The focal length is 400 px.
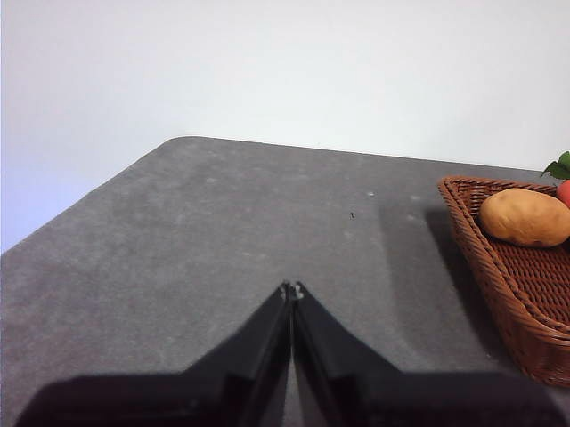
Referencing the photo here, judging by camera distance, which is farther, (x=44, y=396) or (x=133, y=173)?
(x=133, y=173)

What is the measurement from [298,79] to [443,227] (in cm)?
36.7

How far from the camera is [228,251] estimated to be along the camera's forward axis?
1.385ft

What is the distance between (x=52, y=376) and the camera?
10.61 inches

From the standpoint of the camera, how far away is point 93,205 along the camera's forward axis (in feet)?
1.620

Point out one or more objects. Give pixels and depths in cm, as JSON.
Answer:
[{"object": "basket", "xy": [499, 268], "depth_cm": 31.6}]

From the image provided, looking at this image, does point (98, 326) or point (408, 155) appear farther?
point (408, 155)

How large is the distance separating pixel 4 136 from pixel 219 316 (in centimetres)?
72.5

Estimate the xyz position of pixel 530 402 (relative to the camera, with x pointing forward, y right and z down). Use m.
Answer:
(0.052, 0.031, 0.024)

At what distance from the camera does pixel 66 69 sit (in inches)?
28.87

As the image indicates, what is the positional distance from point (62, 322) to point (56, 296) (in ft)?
0.118

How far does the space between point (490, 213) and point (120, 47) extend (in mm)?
648

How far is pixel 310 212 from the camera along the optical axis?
52.0cm

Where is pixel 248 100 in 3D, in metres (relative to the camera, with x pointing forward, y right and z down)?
(0.730, -0.077, -0.206)

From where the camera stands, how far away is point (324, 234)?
0.472m

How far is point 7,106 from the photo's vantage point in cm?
76.9

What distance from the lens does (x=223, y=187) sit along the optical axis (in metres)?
0.571

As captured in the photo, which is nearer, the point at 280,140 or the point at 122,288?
the point at 122,288
